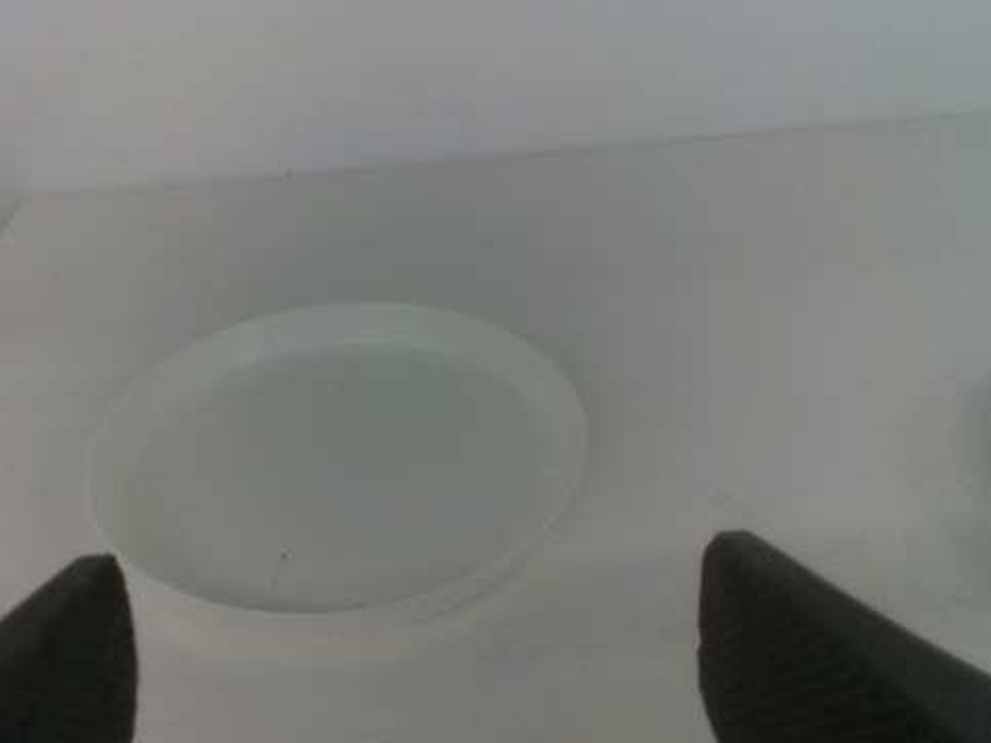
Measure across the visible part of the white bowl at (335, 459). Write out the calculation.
Real span ≈ 18.3 cm
Opposite edges: (87, 465), (583, 465)
Span in pixels = 583 - 87 = 496 px
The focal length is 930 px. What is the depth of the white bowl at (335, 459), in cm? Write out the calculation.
Distance from the camera = focal length * real span / span in pixels = 930 * 18.3 / 496 = 34.3 cm
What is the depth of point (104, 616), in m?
0.106
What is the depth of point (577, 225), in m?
0.535
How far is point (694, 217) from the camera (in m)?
0.532
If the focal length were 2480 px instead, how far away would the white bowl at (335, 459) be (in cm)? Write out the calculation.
Distance from the camera = focal length * real span / span in pixels = 2480 * 18.3 / 496 = 91.5 cm
